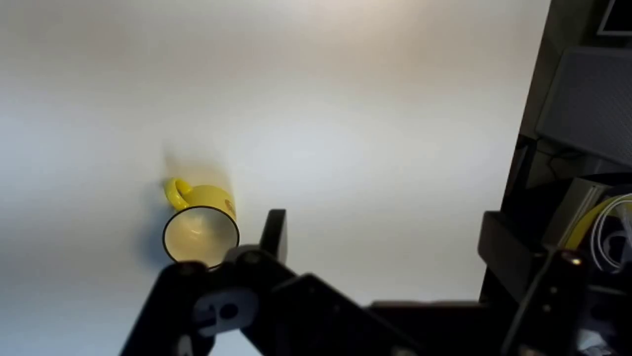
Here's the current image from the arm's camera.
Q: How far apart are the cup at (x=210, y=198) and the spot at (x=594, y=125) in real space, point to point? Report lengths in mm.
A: 1531 mm
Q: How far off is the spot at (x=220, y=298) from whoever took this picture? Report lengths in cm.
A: 11 cm
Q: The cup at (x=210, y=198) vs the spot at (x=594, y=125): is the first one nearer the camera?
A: yes
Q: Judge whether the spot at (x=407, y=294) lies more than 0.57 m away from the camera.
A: yes
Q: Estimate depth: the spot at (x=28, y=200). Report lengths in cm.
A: 49 cm
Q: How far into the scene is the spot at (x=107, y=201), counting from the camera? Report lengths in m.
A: 0.52 m
